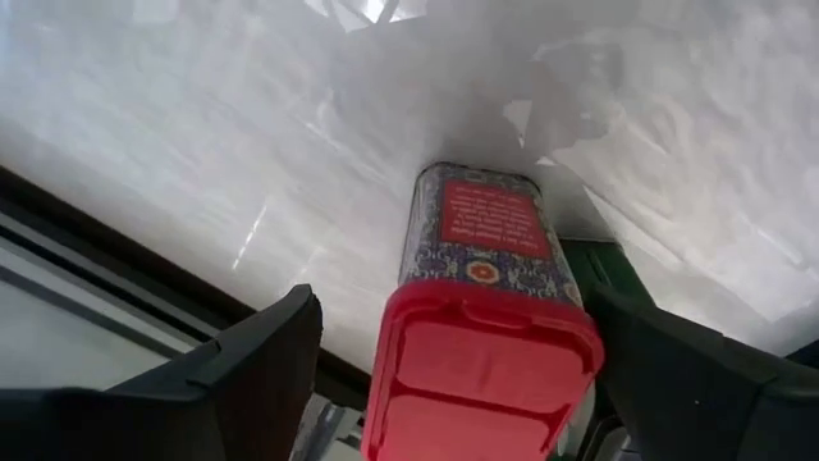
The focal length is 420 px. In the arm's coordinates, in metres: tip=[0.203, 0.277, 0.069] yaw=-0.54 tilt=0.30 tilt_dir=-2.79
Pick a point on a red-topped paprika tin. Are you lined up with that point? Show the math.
Red-topped paprika tin: pixel (480, 322)
Where the gripper would land: (451, 307)
Offset right in the picture ≈ 0.007 m
Offset up in the picture ≈ 0.017 m, after correcting for the viewing angle (in raw pixels, the point is below the landing spot)
Picture right, in the arm's axes = (cos(yaw), sin(yaw)) = (cos(-0.54), sin(-0.54)) = (0.858, -0.514)
Picture up, in the arm's axes = (-sin(yaw), cos(yaw)) = (0.514, 0.858)
Move = offset right × picture right + offset up × picture up = 0.007 × (0.858, -0.514) + 0.017 × (0.514, 0.858) = (0.015, 0.011) m
Goal = tip + move = (0.203, 0.277) + (0.015, 0.011) = (0.218, 0.288) m
Length of the move = √(0.015² + 0.011²) = 0.019 m
Lined up (within 0.02 m)? 0.019 < 0.02, so yes
